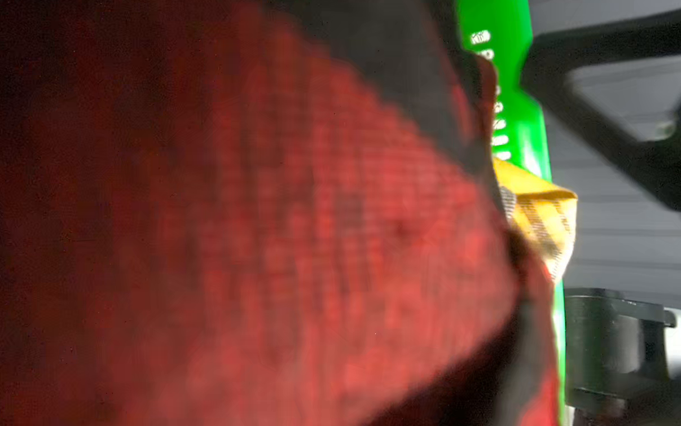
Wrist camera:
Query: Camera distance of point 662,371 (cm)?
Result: 25.0 centimeters
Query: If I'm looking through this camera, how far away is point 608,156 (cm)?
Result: 11.0 centimeters
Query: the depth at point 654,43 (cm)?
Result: 8.7 centimeters
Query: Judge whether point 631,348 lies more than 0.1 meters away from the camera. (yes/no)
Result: yes
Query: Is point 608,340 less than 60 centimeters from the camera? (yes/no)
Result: yes
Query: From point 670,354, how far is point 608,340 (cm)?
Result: 4.4 centimeters
